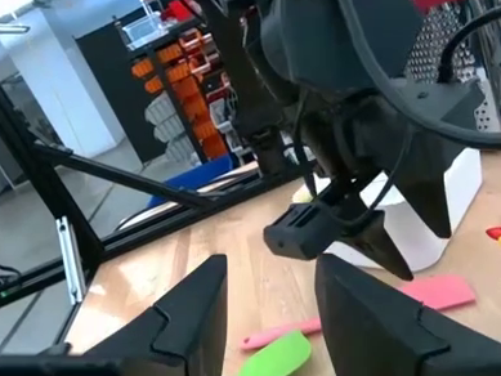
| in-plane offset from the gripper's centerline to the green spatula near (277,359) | right by 0.030 metres, down by 0.198 metres |
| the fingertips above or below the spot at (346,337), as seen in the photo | above |
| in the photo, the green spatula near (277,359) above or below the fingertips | below |
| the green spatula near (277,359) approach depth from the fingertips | 0.191 metres |
